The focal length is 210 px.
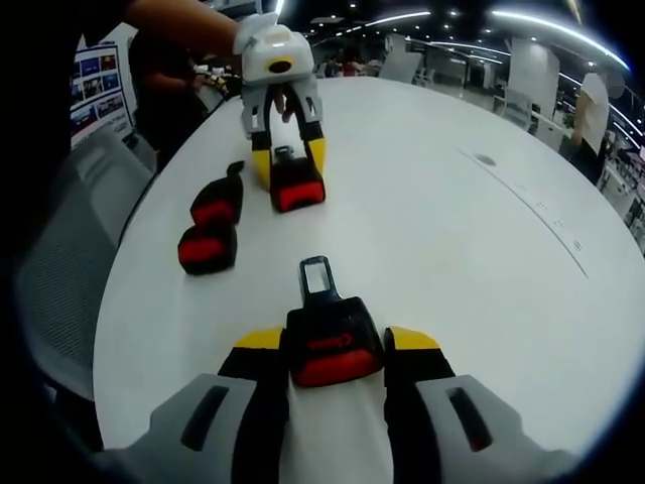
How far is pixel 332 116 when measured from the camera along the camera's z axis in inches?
17.66

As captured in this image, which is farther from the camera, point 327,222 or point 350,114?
point 350,114

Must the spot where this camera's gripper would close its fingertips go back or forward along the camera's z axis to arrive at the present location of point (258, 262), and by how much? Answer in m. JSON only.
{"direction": "forward", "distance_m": 0.045}

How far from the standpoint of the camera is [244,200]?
23.5 cm

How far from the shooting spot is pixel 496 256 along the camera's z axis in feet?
0.497

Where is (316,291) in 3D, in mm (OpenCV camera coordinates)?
(-8, 36, 139)

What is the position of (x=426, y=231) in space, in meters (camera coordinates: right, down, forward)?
(0.089, -0.006, 0.180)

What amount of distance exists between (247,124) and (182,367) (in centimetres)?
24.8

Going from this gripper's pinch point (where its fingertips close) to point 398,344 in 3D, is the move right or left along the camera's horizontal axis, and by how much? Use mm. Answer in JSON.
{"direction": "right", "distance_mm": 28}

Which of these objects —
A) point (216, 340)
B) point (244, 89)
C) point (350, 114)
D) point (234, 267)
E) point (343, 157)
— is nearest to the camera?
point (216, 340)

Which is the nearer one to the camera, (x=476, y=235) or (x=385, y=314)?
(x=385, y=314)

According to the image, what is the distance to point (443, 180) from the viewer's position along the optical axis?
0.771 ft

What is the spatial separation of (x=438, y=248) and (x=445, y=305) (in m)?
0.053

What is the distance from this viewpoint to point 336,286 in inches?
5.92

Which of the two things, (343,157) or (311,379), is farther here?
(343,157)

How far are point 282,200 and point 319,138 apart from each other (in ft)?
0.304

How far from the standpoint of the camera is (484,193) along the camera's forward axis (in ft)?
0.707

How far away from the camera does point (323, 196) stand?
0.697 ft

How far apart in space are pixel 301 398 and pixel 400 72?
1.737 metres

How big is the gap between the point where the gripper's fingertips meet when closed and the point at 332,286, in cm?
3.3

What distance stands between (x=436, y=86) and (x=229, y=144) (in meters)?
5.042

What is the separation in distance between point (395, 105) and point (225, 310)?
0.660 metres

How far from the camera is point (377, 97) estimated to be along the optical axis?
62.8 centimetres

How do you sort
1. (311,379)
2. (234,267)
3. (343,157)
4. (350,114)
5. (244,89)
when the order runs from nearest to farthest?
1. (311,379)
2. (234,267)
3. (244,89)
4. (343,157)
5. (350,114)

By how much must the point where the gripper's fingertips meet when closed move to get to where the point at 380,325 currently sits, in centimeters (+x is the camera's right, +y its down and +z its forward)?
(2.9, -0.5, 0.2)

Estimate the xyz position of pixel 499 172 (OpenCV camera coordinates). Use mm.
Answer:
(275, -105, 251)

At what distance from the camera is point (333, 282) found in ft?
0.475
